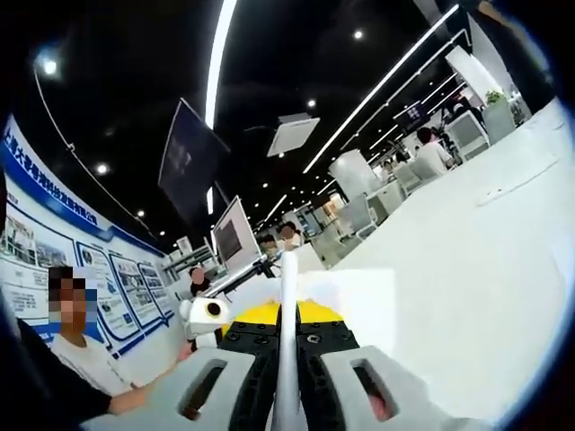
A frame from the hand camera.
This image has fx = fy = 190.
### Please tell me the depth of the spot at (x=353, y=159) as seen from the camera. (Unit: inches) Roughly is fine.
234 in from the camera.

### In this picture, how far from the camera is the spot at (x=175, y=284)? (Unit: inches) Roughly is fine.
Roughly 143 in.

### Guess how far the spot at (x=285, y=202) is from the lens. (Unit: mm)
Roughly 5395 mm.

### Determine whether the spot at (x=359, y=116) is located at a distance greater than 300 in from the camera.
no

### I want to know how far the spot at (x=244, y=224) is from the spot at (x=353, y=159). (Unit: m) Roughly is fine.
I'd say 6.12 m.

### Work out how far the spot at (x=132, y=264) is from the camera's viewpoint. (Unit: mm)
Maybe 2257 mm.

